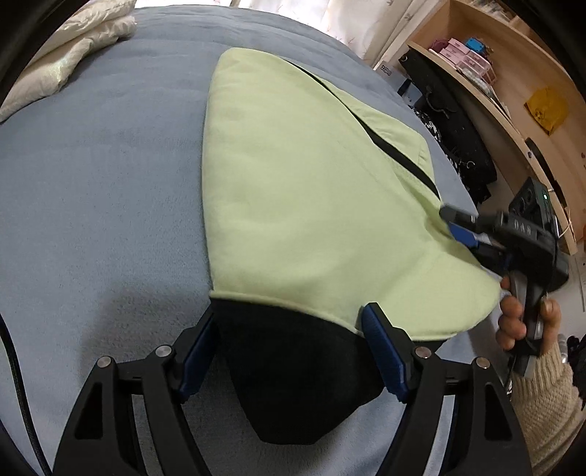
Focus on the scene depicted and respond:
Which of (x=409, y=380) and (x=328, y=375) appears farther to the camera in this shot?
(x=328, y=375)

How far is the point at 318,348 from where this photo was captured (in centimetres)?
9.7

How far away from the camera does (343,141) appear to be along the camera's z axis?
0.548 ft

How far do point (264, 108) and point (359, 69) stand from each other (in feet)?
2.04

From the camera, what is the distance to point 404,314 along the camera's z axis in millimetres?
141

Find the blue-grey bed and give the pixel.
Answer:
(103, 176)

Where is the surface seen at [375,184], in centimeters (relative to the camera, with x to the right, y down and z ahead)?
(6.9, -5.2, 17.0)

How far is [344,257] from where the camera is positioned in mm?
126

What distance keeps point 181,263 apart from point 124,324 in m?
0.05

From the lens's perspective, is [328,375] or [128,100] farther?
[128,100]

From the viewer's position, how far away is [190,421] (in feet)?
0.26

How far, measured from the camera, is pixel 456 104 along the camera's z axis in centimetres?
57.8

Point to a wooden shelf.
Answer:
(512, 91)

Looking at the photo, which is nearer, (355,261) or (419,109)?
(355,261)

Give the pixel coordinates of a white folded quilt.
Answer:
(70, 55)

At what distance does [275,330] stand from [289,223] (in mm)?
53

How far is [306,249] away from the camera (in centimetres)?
11.4

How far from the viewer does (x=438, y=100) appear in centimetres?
62.7

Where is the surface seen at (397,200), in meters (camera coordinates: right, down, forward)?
(0.094, -0.042, 0.182)

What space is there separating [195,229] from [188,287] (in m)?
0.04
